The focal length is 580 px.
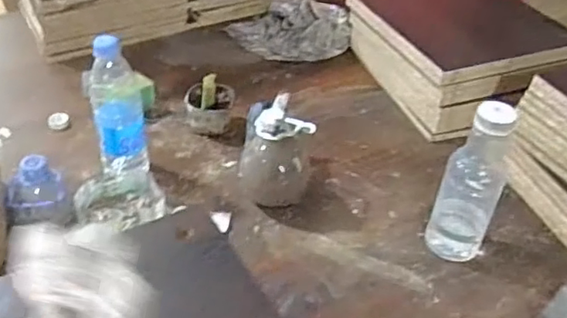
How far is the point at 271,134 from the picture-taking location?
2.394ft

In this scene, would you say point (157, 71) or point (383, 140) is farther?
point (157, 71)

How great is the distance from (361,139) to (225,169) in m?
0.23

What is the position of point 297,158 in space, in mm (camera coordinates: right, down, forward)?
(16, -1, 755)

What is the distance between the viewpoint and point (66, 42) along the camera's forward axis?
3.305ft

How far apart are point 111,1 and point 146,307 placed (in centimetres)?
79.5

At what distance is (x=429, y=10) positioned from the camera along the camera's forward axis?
1.09 metres

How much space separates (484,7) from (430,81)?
0.23 m

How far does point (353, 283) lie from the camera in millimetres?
713

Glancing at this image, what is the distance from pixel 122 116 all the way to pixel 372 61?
0.50 metres

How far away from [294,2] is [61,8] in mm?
417

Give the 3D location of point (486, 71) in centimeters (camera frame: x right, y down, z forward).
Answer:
(29.6, -13.0, 88.9)

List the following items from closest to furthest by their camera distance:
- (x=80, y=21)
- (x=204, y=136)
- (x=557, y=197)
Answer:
(x=557, y=197)
(x=204, y=136)
(x=80, y=21)

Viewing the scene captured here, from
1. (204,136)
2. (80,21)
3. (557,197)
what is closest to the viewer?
(557,197)

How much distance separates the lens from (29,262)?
0.40m

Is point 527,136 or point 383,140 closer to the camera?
point 527,136

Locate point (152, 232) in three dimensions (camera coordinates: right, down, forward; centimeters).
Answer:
(-10.1, 5.7, 44.6)

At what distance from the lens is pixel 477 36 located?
1.03 meters

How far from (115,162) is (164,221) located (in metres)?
0.39

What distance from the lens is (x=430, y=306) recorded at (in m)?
0.71

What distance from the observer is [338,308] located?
685 millimetres

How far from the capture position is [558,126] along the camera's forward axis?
0.78m

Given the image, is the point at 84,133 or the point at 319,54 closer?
the point at 84,133
